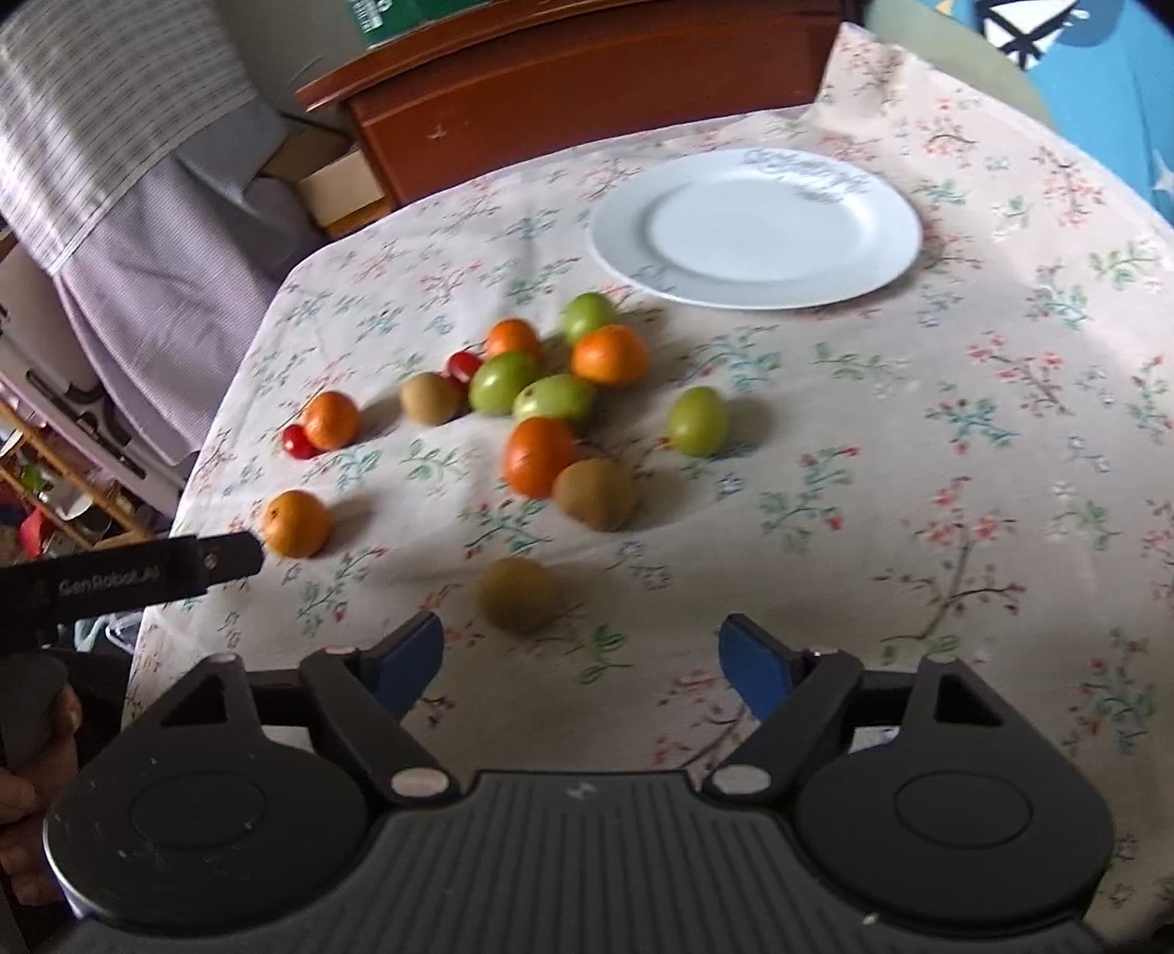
Is the brown kiwi's width under 3 in? Return a boolean.

true

What depth would a depth sensor at the camera report for the white plate? [inches] Number only.

11.6

How far are the brown kiwi at x=520, y=594 and the white plate at x=756, y=227 from each other? [inches] Number only.

10.2

Along the viewing direction, how far away is the brown kiwi? [inches] Number only.

7.2

